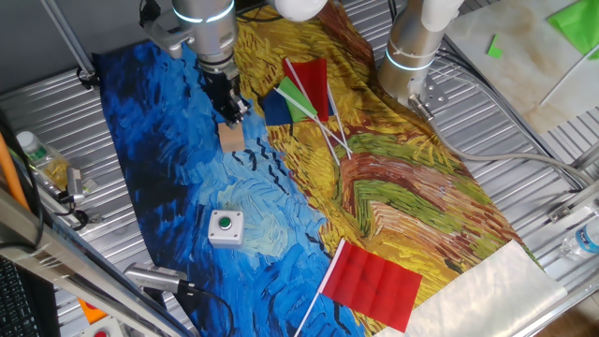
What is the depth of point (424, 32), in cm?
97.5
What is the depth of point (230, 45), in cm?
75.8
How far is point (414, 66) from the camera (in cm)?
107.7
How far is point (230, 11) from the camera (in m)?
0.72
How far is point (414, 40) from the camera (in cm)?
100.4
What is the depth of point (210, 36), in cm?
72.0
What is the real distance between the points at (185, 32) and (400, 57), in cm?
55.9
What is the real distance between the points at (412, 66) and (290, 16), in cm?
52.3
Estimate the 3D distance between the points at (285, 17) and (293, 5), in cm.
2.6
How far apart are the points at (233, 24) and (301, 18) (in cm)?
14.3
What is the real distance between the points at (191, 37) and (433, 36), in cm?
56.2
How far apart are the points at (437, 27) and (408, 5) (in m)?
0.08
